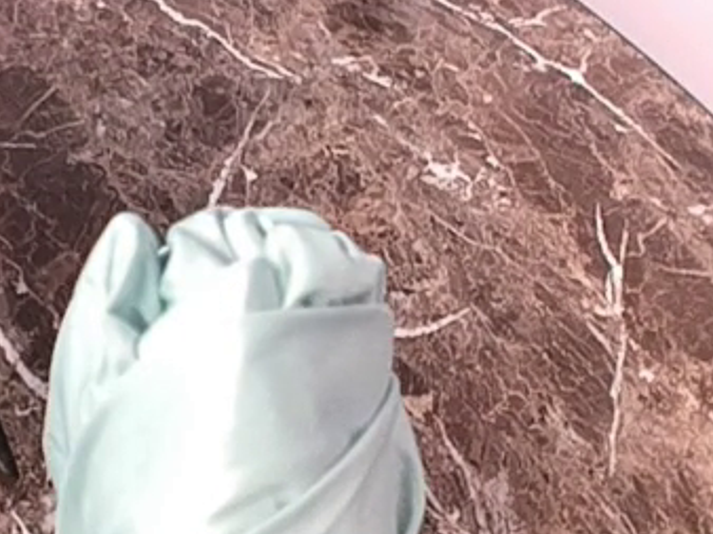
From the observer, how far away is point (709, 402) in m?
0.348

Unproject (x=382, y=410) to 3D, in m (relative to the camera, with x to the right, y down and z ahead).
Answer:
(0.002, 0.013, 0.064)

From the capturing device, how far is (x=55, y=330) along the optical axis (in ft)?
1.062

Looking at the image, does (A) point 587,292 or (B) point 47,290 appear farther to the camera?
(A) point 587,292

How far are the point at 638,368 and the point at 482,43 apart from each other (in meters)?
0.271

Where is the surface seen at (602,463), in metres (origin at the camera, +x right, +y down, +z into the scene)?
(0.117, 0.088, 0.318)

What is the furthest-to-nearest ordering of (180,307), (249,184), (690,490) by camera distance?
(249,184)
(690,490)
(180,307)

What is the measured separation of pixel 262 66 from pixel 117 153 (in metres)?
0.120

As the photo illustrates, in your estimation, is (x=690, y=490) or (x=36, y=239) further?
(x=36, y=239)

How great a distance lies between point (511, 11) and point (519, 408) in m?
0.350

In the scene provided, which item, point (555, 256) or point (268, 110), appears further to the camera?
point (268, 110)

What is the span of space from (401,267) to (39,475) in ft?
0.670

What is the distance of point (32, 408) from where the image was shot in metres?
0.297

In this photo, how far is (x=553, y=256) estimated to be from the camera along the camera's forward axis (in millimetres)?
392

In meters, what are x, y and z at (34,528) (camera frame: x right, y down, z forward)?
(-0.132, 0.107, 0.263)

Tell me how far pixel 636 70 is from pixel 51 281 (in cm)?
44.5

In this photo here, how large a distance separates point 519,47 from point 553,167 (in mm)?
130

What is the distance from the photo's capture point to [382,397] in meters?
0.065

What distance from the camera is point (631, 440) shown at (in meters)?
0.328

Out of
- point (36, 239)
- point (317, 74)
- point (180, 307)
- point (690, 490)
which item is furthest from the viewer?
point (317, 74)

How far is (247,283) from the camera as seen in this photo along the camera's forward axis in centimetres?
6.2

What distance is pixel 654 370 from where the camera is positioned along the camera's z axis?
355 millimetres

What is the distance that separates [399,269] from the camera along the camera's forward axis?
0.372m
